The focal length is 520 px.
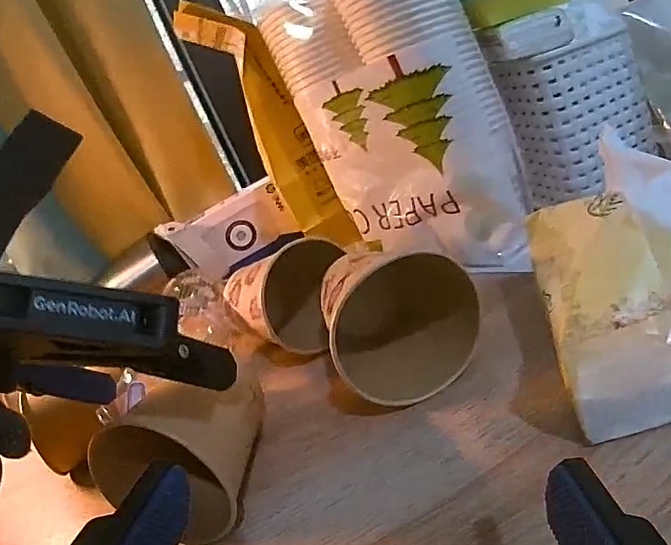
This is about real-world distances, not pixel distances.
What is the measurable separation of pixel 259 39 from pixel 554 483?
37.3 centimetres

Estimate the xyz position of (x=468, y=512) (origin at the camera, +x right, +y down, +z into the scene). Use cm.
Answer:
(4.9, 8.8, 17.2)

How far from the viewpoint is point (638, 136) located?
30.0 centimetres

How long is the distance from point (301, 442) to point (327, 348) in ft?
0.258

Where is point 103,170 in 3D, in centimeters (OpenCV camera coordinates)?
(-24.3, -11.0, 49.8)

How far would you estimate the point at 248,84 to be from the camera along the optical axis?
38.7cm

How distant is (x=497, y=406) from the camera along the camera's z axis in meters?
0.215

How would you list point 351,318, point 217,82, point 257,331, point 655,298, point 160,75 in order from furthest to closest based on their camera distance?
point 217,82
point 160,75
point 257,331
point 351,318
point 655,298

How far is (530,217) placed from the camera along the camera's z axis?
250 millimetres

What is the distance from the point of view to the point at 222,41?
41.8 centimetres

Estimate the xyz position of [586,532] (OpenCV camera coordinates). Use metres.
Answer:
(0.049, 0.050, 0.083)

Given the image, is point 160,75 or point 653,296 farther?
point 160,75

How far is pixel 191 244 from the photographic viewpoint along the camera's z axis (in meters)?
0.502

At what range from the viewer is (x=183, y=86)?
0.511m

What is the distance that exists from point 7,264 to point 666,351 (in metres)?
0.642

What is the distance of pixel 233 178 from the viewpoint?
0.584m

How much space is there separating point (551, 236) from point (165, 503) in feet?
0.648

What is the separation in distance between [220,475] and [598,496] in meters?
0.161

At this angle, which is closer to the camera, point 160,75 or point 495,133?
point 495,133

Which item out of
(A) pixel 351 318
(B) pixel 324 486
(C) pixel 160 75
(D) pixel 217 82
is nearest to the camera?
(B) pixel 324 486

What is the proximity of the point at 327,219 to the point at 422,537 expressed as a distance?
0.962 ft

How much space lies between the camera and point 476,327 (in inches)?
9.51

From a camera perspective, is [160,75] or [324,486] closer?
[324,486]
